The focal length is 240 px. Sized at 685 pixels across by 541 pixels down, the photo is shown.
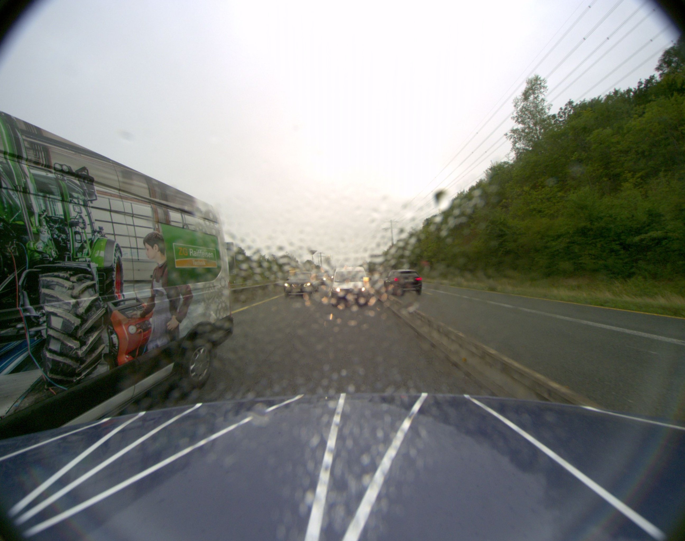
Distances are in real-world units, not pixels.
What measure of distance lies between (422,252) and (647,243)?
3447cm

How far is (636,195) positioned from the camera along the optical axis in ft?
43.8

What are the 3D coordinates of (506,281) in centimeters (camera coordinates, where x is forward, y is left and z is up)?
(1835, -1242, -67)

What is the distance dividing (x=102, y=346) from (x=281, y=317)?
7210mm

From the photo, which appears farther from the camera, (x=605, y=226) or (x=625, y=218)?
(x=605, y=226)

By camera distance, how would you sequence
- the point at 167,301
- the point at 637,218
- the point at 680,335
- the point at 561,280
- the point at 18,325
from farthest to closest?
the point at 561,280
the point at 637,218
the point at 680,335
the point at 167,301
the point at 18,325

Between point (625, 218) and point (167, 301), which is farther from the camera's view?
point (625, 218)

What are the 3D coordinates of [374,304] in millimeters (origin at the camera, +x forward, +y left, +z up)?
(11803, -1525, -1545)

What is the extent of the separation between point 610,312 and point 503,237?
12.8 metres

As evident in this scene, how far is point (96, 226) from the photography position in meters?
2.05

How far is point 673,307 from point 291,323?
12.1m

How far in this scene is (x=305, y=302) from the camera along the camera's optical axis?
13571mm

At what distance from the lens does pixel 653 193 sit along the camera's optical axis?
36.8 ft

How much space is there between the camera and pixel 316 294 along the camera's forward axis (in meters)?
17.9

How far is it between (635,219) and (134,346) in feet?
61.1

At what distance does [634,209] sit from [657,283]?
4349 millimetres

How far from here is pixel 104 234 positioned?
211 cm

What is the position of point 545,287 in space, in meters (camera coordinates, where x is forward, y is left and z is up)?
(14.49, -12.17, -0.84)

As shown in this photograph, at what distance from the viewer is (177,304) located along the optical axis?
9.50ft

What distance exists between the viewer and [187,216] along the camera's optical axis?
330cm

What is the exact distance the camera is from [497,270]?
20.0 metres

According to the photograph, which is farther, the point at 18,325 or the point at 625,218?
the point at 625,218

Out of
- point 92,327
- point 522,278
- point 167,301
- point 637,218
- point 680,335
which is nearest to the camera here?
point 92,327
